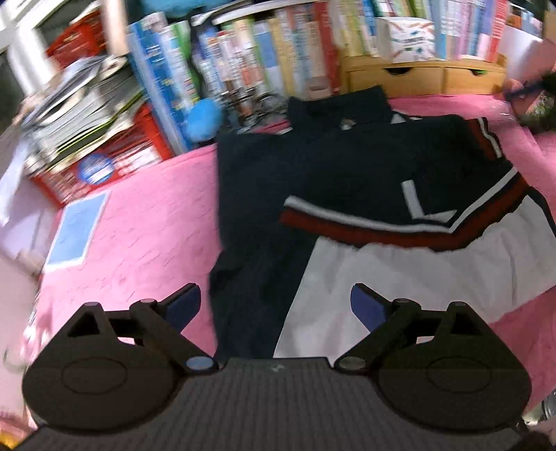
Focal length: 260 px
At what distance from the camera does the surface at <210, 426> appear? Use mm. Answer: Roughly 39 mm from the viewpoint.
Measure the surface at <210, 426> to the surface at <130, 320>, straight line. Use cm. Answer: Approximately 6.0 cm.
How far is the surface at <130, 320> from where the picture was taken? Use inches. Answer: Approximately 3.2 in.
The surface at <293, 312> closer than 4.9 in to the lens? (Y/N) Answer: N
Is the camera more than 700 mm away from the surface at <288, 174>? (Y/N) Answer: N
